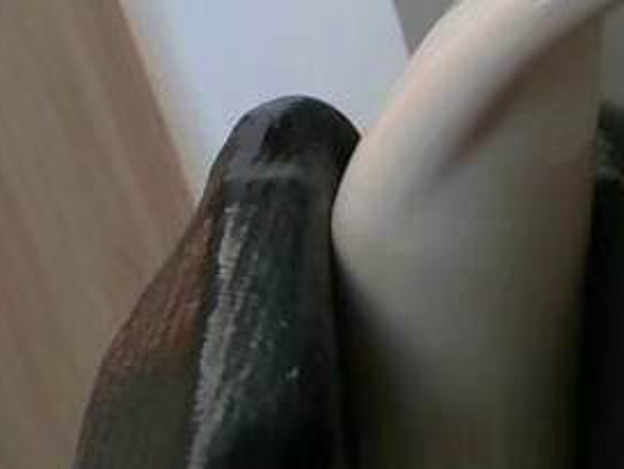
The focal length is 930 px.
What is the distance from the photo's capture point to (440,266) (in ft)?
0.219

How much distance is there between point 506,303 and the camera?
68 millimetres

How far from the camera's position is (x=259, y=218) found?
6.8 centimetres

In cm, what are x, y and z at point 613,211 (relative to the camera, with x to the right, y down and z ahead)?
(2.3, -0.2, 7.0)

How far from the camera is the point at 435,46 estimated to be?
0.061 metres

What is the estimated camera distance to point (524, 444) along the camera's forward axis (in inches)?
3.02

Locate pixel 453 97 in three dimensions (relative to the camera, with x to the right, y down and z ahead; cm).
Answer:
(0.9, -0.9, 6.0)

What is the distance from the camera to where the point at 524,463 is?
0.255ft

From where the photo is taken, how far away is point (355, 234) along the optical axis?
0.069 meters

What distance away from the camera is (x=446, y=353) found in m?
0.071

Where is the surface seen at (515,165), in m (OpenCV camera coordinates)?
(0.014, -0.005, 0.062)

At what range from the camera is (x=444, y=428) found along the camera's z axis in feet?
0.247
